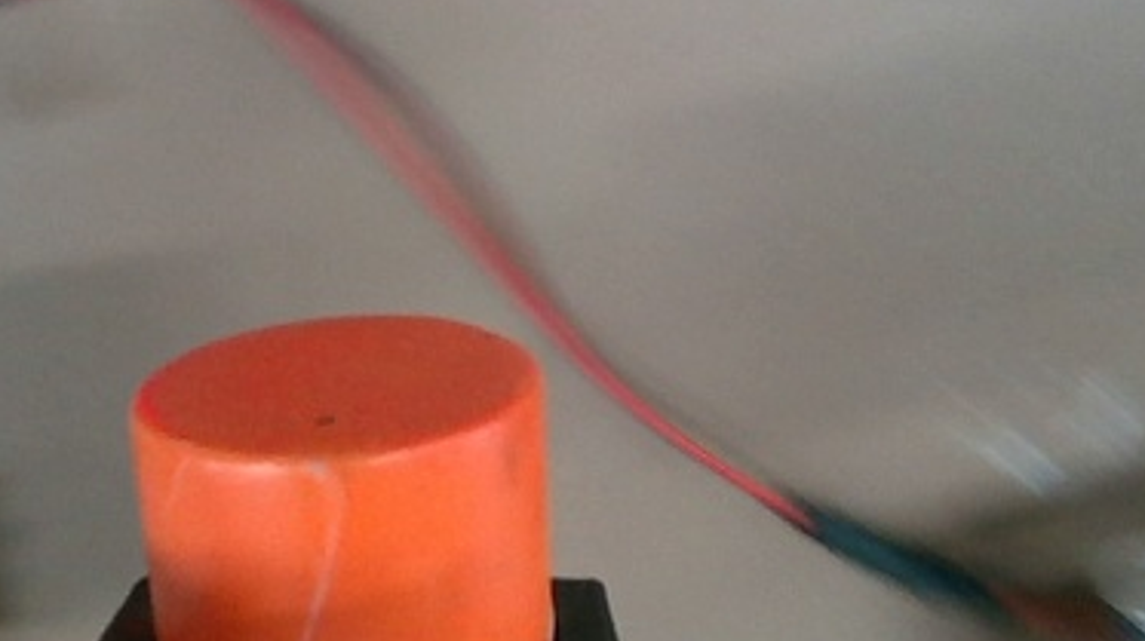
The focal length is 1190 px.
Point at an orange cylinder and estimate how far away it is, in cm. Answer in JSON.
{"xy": [336, 470], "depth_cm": 12.0}
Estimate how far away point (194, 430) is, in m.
0.127
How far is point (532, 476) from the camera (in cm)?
13.5
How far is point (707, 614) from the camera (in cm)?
29.4
